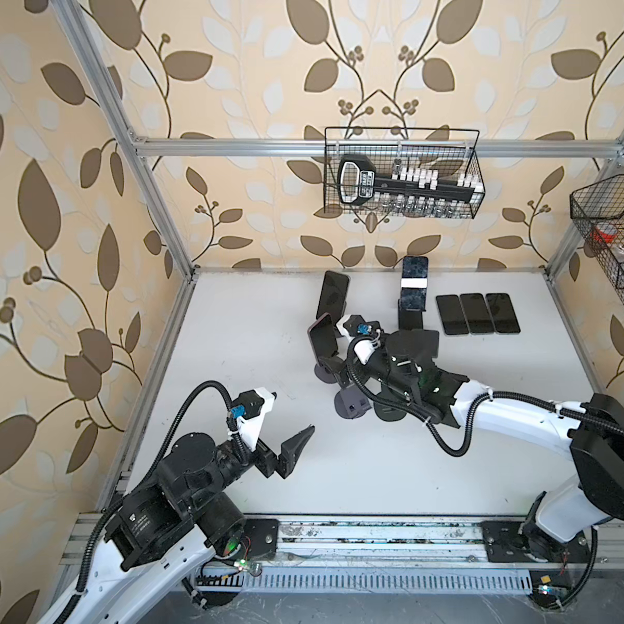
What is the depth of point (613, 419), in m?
0.461
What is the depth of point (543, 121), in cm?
90.6
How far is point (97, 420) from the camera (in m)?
0.844
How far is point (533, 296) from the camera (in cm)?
117.2
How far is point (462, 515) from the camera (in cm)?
78.6
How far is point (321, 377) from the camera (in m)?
0.988
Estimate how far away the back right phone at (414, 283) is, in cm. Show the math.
Actual size: about 15.4 cm
Edge pixels: (413, 311), (416, 255)
Size in pixels = sqrt((416 - 413)^2 + (311 - 255)^2) = 56 px
Focal length: about 380 px
Distance = focal length * actual size / size in pixels = 380 * 15.4 / 56 = 104.5 cm
